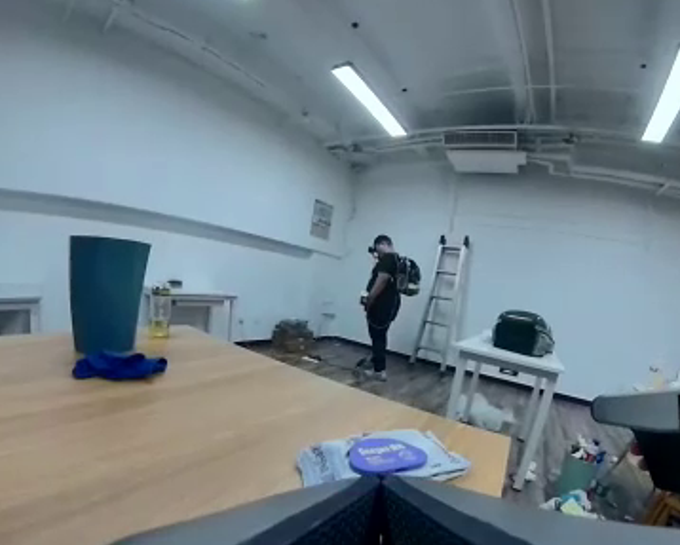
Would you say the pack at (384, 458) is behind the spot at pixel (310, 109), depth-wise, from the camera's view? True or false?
false
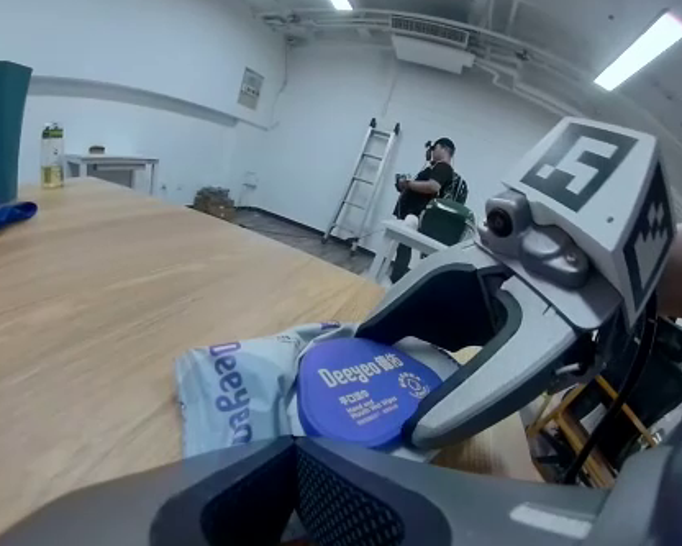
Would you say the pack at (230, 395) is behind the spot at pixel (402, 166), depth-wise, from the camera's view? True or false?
false
